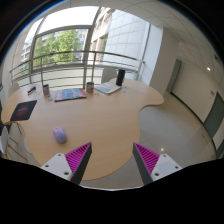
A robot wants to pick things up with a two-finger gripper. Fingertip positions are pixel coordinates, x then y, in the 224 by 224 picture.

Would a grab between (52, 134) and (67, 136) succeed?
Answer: Yes

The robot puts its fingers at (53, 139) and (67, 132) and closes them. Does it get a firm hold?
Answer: Yes

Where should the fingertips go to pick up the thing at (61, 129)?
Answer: [[53, 138], [67, 132]]

